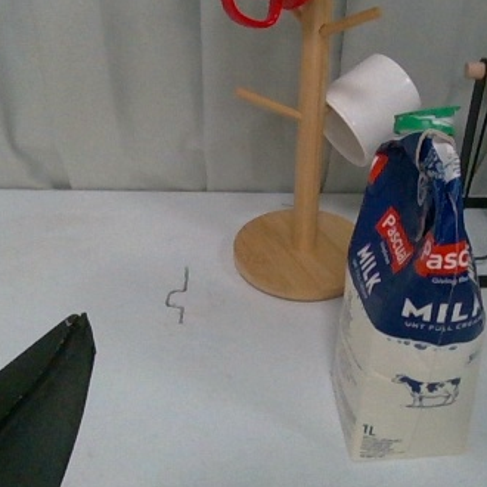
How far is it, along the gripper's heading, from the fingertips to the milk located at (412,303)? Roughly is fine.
15 cm.
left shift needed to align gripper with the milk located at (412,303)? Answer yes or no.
No
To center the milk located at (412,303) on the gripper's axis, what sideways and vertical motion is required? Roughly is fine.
6 cm right / 12 cm down.
